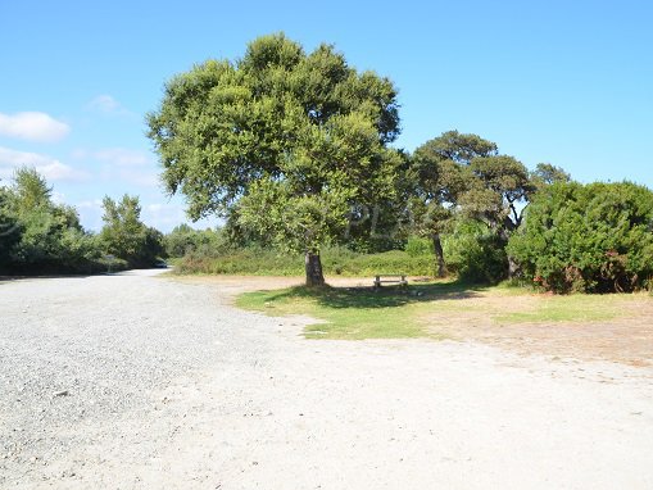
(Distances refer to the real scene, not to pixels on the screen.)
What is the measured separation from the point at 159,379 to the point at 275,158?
35.9 ft

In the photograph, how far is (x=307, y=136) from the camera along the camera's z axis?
622 inches

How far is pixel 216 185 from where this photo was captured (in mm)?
17239

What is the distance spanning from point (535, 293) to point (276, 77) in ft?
42.8

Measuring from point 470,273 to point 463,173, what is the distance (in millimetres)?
5867

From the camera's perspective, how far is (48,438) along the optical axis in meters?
4.95

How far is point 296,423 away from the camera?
530 centimetres

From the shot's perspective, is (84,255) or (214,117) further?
(84,255)

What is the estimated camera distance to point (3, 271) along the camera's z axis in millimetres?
38709

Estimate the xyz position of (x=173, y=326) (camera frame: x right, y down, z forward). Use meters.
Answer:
(-3.79, 2.02, 12.42)

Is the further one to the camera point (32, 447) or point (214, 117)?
point (214, 117)

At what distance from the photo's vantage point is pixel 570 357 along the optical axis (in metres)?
8.10

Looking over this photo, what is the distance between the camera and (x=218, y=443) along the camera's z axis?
481 centimetres

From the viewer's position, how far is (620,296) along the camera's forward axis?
55.2 ft

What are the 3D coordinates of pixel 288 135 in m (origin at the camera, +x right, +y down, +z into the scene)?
(-1.27, -3.65, 16.44)

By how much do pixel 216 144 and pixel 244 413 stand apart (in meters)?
12.2

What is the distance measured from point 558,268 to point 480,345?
10.4m

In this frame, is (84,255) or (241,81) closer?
(241,81)

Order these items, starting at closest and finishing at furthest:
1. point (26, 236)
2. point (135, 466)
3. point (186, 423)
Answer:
point (135, 466)
point (186, 423)
point (26, 236)

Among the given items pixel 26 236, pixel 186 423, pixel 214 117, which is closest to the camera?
pixel 186 423

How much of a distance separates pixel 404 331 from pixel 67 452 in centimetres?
793

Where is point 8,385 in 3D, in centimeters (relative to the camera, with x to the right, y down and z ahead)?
(-428, 189, 679)

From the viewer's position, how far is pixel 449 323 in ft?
41.1
